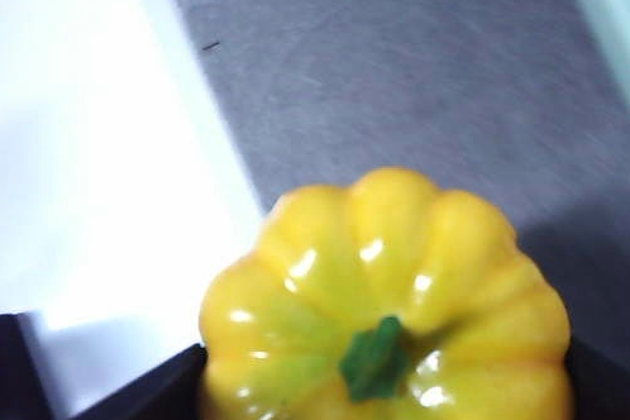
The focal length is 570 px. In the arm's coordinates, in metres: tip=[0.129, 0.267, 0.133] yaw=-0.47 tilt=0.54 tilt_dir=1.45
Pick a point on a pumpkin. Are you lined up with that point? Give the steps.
Pumpkin: at (385, 345)
Spot straight below the gripper: (386, 360)
Error right in the picture: about 0.004 m
Error up in the picture: about 0.005 m
Picture right, in the arm's axes = (cos(yaw), sin(yaw)) = (cos(-0.47), sin(-0.47)) = (0.892, -0.453)
Picture up, in the arm's axes = (-sin(yaw), cos(yaw)) = (0.453, 0.892)
Move = error right * picture right + error up * picture up = 0.004 * (0.892, -0.453) + 0.005 * (0.453, 0.892) = (0.006, 0.003) m
New position = tip + move = (0.129, 0.267) + (0.006, 0.003) = (0.135, 0.270) m
Distance to move = sqrt(0.006^2 + 0.003^2) = 0.007 m
Lined up (within 0.02 m)? 0.007 < 0.02, so yes
